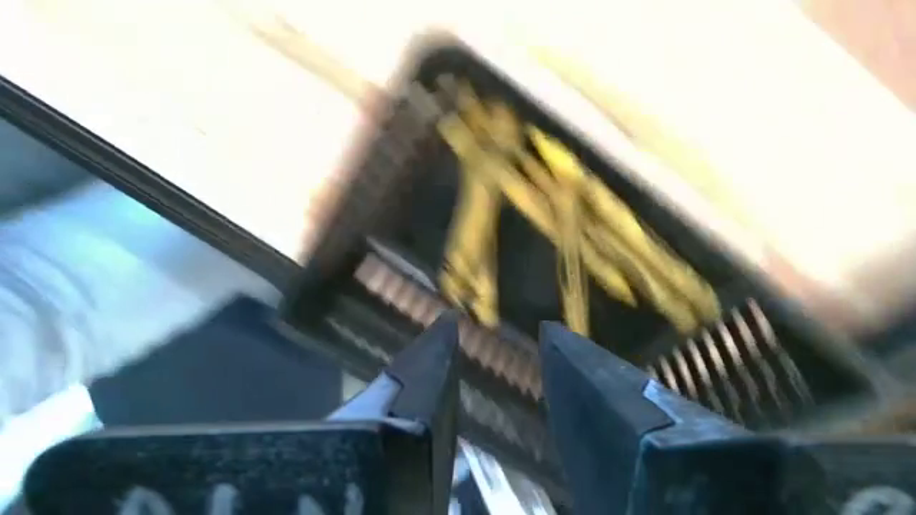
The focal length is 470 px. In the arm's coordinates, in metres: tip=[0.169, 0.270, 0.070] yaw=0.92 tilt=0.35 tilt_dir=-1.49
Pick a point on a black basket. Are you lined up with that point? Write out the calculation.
Black basket: pixel (536, 289)
Where the gripper would land: (549, 202)
Error right in the picture ≈ -0.001 m
Error up in the picture ≈ -0.043 m
Picture right, in the arm's axes = (cos(yaw), sin(yaw)) = (cos(0.92), sin(0.92)) = (0.606, 0.796)
Picture up, in the arm's axes = (-sin(yaw), cos(yaw)) = (-0.796, 0.606)
Move = error right × picture right + error up × picture up = -0.001 × (0.606, 0.796) + (-0.043) × (-0.796, 0.606) = (0.034, -0.027) m
New position = tip + move = (0.169, 0.270) + (0.034, -0.027) = (0.203, 0.243) m
Distance to move = √(0.034² + (-0.027)²) = 0.043 m
Lined up (within 0.02 m)? 0.043 ≥ 0.02, so no
